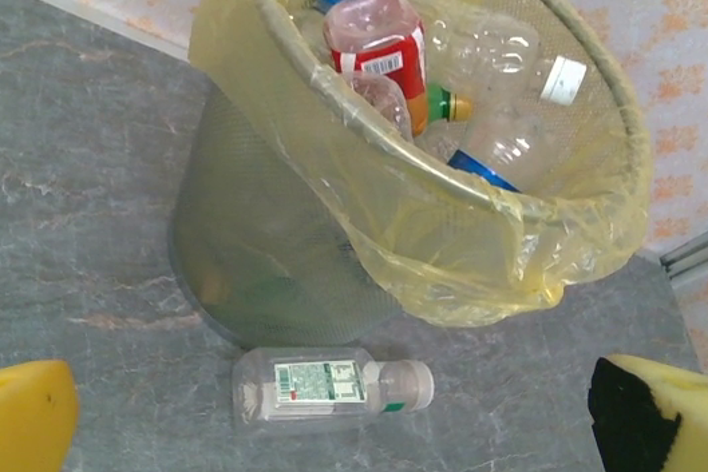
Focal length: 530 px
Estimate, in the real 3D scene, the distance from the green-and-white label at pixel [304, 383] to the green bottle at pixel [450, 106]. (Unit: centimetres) 24.3 centimetres
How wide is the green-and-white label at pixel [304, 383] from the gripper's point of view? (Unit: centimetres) 2.8 centimetres
